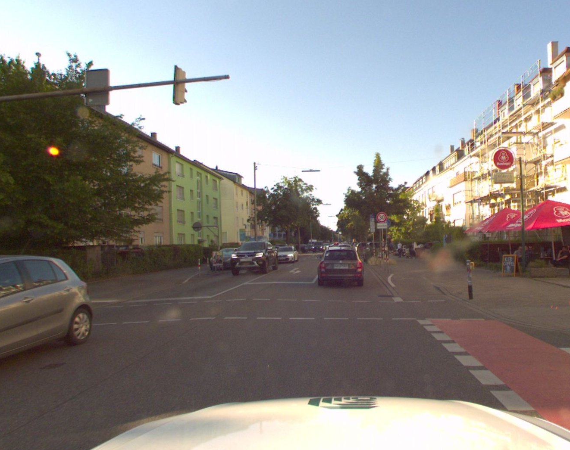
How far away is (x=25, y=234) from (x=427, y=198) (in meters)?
58.6

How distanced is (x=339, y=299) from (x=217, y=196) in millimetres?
54312

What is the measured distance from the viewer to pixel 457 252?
75.2ft

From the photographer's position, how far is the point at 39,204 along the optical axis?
67.7 ft

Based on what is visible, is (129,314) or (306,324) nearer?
(306,324)

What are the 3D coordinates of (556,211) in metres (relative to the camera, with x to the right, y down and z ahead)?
(11.42, -0.59, 16.23)

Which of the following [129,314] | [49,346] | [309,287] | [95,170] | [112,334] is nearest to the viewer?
[49,346]

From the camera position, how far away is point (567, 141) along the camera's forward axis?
24282 millimetres

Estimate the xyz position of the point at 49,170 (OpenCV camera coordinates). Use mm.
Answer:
(-10080, -2336, 19833)

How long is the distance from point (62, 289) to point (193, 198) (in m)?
48.6

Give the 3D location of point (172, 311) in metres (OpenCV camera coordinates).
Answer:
(-2.62, 2.07, 10.41)

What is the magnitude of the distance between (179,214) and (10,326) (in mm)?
45678

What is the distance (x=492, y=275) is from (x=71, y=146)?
18.6 metres

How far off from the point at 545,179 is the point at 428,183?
132ft

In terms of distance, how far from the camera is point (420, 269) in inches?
843

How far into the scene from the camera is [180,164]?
51742mm

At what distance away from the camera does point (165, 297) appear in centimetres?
1393

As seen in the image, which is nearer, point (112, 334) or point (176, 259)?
point (112, 334)

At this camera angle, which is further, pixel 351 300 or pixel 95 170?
pixel 95 170

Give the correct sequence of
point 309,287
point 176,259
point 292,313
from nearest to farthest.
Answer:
point 292,313, point 309,287, point 176,259

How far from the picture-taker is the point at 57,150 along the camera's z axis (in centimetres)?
1774

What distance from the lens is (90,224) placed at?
64.1ft

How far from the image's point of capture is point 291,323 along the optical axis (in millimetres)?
7910
